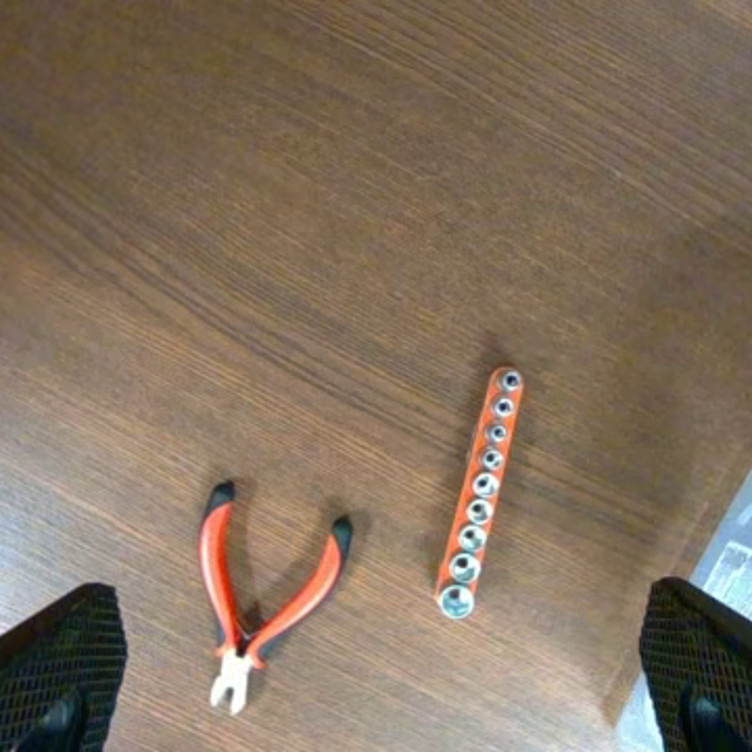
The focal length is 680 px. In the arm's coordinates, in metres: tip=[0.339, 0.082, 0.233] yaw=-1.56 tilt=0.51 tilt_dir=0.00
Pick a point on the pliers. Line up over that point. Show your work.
Pliers: pixel (245, 646)
Where the gripper would land: (383, 469)
Error right in the image ≈ -0.066 m
Error up in the image ≈ -0.085 m
Image right, in the arm's axes = (cos(yaw), sin(yaw)) = (cos(-1.56), sin(-1.56)) = (0.011, -1.000)
Image up, in the arm's axes = (-sin(yaw), cos(yaw)) = (1.000, 0.011)
Move = error right * image right + error up * image up = -0.066 * (0.011, -1.000) + (-0.085) * (1.000, 0.011) = (-0.086, 0.065) m
Target = tip + move = (0.339, 0.082) + (-0.086, 0.065) = (0.253, 0.147) m
Length of the move = sqrt((-0.086)^2 + 0.065^2) = 0.108 m
Already lined up (within 0.02 m)? 0.108 >= 0.02, so no
